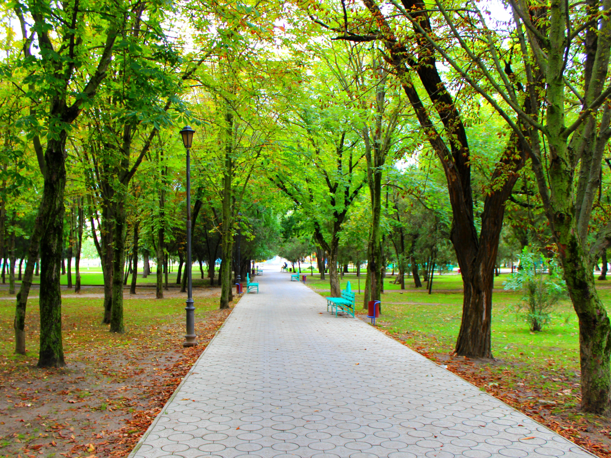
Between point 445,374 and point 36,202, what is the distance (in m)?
18.8

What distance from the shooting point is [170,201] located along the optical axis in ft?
85.0

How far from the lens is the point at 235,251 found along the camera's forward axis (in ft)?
119

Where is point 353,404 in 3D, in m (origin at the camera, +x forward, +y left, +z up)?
(5.49, -0.63, -2.28)

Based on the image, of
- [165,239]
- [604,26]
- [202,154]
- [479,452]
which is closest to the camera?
[479,452]

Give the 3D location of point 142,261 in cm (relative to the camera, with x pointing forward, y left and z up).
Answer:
(7006, 2745, -545)

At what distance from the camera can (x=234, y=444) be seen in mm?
4131

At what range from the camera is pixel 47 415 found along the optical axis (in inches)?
197

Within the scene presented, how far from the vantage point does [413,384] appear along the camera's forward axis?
21.3ft

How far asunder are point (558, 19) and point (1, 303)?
2327 centimetres

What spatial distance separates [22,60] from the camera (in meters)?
5.98

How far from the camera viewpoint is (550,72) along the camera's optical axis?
5.41 metres

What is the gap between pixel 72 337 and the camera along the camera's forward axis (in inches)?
418

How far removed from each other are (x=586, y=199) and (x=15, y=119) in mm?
11026

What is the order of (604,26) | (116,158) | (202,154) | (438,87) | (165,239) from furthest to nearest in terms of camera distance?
(165,239) → (202,154) → (116,158) → (438,87) → (604,26)

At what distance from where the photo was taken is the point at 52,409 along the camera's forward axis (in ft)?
17.1

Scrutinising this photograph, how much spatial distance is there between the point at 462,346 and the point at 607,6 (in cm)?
610

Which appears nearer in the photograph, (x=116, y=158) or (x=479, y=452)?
(x=479, y=452)

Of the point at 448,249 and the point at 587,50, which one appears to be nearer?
the point at 587,50

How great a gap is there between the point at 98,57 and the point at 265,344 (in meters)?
7.63

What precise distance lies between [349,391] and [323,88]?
43.3 feet

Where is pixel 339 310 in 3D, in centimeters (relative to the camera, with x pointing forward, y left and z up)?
(1834, -148, -353)

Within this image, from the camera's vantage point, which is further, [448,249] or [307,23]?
[448,249]
